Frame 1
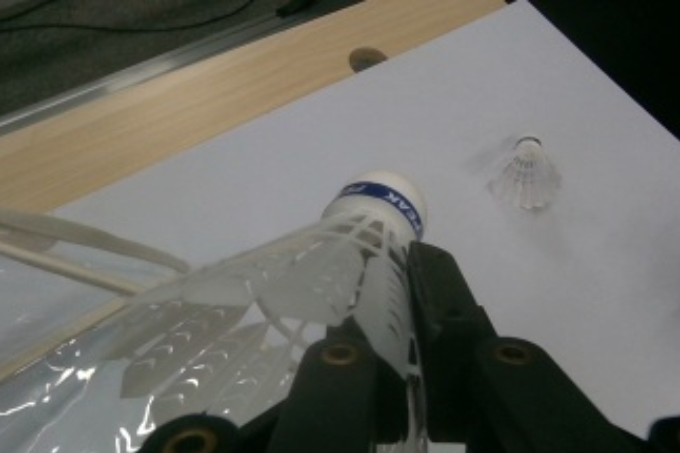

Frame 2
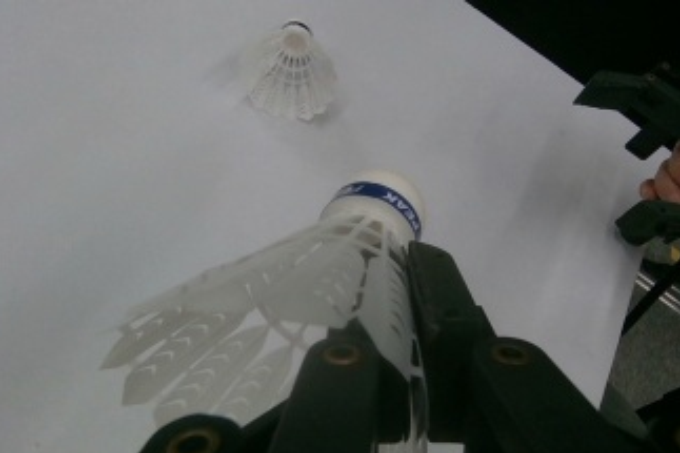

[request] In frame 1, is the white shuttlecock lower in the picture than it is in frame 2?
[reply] yes
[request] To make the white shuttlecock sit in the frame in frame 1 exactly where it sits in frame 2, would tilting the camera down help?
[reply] yes
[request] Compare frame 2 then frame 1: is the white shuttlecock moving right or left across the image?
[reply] right
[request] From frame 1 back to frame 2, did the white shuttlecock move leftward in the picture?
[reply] yes
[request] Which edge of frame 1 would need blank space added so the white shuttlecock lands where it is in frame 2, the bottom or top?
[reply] bottom
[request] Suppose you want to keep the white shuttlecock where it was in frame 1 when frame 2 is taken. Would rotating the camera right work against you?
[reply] yes
